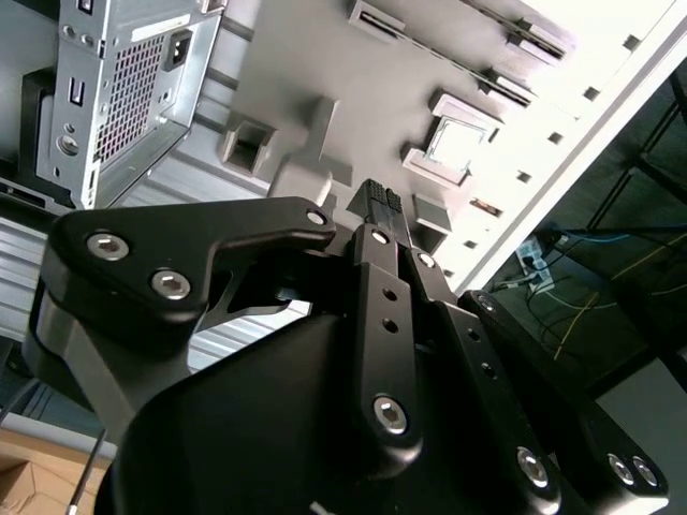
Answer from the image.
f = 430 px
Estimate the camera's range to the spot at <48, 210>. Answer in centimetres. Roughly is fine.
Somewhere near 21 cm.
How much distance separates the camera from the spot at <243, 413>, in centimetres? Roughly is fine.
The camera is 6 cm from the spot at <243, 413>.
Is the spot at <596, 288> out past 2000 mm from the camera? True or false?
false
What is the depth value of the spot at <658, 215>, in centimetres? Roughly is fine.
129 cm, roughly.
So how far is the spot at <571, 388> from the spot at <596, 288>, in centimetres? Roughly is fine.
Looks like 156 cm.
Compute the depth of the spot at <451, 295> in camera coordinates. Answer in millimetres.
Its depth is about 123 mm.
